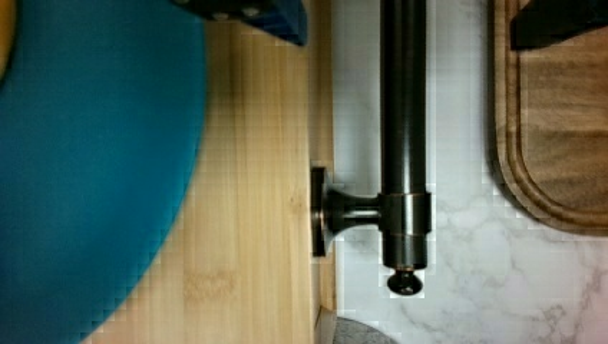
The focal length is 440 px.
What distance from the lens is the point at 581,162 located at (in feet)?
0.866

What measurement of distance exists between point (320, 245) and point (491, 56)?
17.0 cm

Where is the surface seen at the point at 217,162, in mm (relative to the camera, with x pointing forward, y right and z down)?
(174, -37, -2)

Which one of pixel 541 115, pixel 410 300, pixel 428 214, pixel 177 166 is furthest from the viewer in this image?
pixel 410 300

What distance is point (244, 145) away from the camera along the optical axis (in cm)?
17.2

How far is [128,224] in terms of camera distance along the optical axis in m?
0.164

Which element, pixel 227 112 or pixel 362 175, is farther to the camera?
pixel 362 175

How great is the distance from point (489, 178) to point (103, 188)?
226 millimetres

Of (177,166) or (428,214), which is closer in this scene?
(177,166)

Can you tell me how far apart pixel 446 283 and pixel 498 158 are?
8.8 centimetres

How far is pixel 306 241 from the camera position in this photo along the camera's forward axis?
0.172 metres

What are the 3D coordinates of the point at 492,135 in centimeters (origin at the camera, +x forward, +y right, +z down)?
(28.4, 11.6, -2.0)

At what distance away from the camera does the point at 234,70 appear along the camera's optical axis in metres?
0.171

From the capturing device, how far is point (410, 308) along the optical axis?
0.968 ft

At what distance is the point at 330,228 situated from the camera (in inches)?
8.01

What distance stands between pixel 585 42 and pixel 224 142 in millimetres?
225

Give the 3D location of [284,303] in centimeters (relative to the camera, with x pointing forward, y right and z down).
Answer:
(17.4, -1.0, 5.3)

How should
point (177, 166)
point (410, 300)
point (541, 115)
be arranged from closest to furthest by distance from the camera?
1. point (177, 166)
2. point (541, 115)
3. point (410, 300)

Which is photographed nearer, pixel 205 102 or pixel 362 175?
pixel 205 102

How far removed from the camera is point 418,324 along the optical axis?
295 millimetres

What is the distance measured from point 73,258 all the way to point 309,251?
0.091 metres

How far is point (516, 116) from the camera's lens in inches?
10.56

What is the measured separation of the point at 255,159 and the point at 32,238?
94 millimetres
